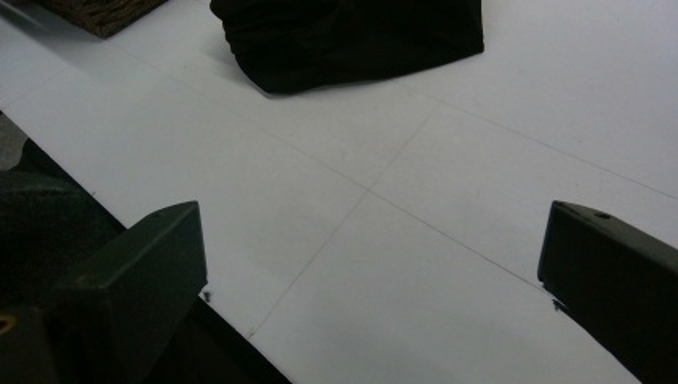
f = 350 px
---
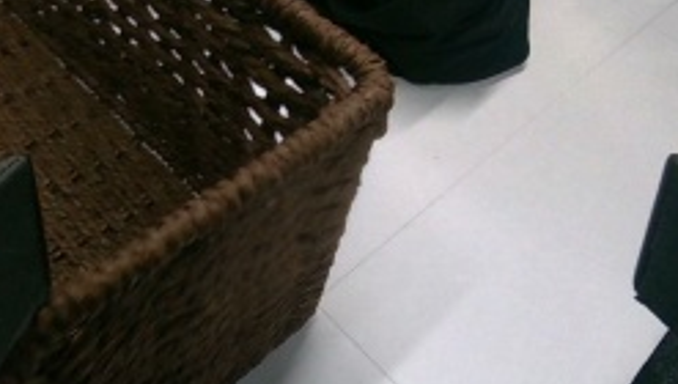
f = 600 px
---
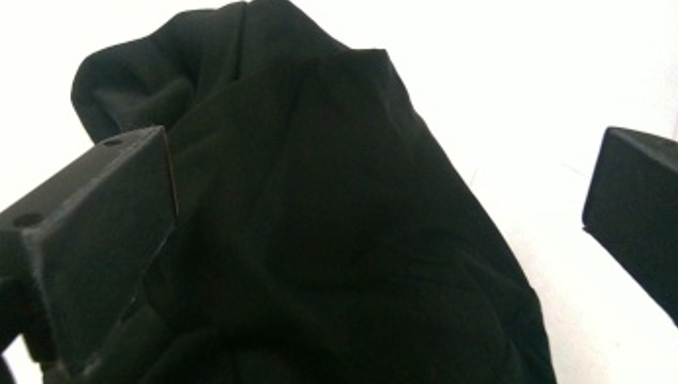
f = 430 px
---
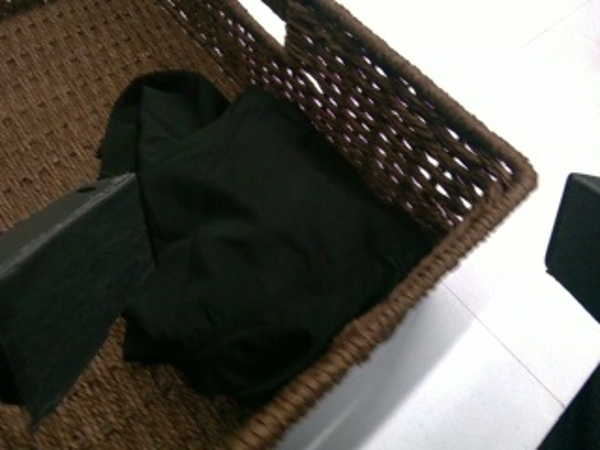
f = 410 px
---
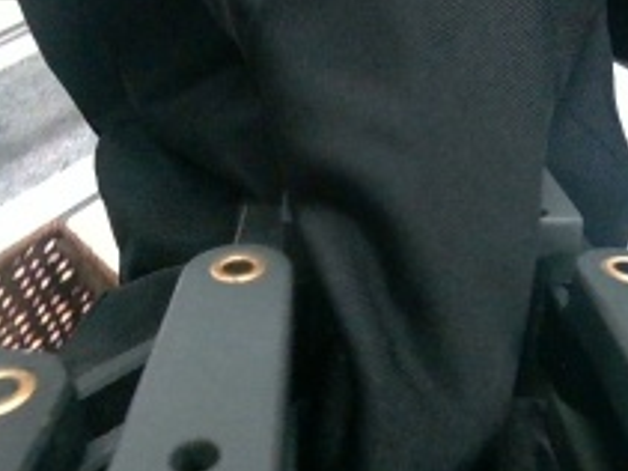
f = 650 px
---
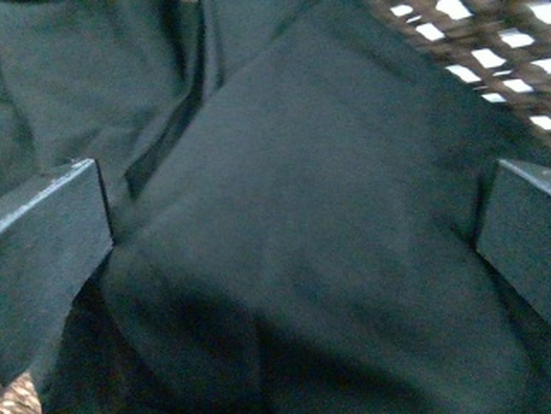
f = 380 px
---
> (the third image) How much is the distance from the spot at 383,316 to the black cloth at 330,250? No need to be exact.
Approximately 0.02 meters.
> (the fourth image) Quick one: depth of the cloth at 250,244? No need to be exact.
Approximately 0.18 meters.
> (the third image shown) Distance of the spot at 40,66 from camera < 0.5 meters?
Yes.
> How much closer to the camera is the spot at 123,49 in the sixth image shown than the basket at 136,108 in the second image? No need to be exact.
0.13 meters.
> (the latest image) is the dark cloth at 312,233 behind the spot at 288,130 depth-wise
No.
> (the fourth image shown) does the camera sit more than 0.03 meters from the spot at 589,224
Yes.
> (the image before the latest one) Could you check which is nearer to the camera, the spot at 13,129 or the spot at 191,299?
The spot at 191,299.
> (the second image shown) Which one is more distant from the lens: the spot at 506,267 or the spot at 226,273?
The spot at 506,267.
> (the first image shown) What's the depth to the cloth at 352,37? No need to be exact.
Approximately 0.26 meters.
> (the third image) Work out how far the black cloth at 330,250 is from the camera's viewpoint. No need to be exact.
Approximately 0.11 meters.
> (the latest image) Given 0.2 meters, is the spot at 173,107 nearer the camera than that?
Yes.
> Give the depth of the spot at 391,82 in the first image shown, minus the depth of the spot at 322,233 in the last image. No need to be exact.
0.17 meters.
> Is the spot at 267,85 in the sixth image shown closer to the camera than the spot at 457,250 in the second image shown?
Yes.
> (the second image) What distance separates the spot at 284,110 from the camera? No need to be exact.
Approximately 0.16 meters.
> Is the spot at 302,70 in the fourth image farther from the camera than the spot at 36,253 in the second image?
Yes.
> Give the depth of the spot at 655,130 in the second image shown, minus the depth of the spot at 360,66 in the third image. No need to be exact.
0.18 meters.
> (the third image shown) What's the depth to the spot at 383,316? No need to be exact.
Approximately 0.11 meters.
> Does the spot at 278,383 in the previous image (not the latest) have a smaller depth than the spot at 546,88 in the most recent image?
Yes.
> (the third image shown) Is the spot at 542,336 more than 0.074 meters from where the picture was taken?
Yes.
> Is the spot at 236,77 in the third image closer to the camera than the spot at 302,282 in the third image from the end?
Yes.
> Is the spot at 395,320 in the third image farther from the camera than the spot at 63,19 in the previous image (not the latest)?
No.
